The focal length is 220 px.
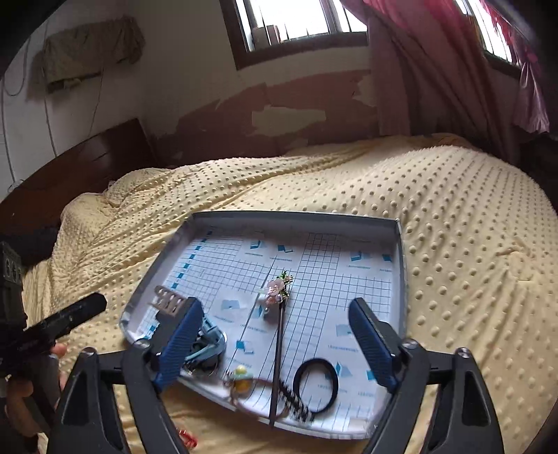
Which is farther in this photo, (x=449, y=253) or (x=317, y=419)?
(x=449, y=253)

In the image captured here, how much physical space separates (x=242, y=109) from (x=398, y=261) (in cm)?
105.1

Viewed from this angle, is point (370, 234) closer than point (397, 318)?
No

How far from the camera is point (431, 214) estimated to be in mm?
241

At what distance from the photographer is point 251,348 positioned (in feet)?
0.704

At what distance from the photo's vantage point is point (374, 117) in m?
0.731

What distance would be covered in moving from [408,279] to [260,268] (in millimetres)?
191

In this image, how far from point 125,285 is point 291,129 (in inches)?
36.83

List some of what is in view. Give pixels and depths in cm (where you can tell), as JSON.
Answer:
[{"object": "light blue watch", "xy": [206, 344], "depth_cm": 19.6}, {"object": "black hair tie", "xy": [316, 382]}, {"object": "dark headboard", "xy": [87, 164]}, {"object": "grey tray", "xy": [398, 244], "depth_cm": 22.9}, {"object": "pink flower hair stick", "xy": [277, 290], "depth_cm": 23.9}, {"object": "yellow dotted blanket", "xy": [453, 227], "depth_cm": 21.6}]

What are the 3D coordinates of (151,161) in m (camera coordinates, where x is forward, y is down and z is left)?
(1.275, -0.584, 0.892)

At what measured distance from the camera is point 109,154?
968 mm

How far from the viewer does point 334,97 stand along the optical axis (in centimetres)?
75.1

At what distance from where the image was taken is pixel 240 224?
1.129 ft

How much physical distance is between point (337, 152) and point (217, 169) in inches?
16.16

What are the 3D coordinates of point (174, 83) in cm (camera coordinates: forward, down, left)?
(92.2, -96.0, 60.7)

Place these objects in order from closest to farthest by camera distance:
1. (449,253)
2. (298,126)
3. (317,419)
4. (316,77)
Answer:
(317,419)
(449,253)
(316,77)
(298,126)

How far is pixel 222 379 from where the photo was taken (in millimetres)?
195

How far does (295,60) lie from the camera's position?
2.269 feet
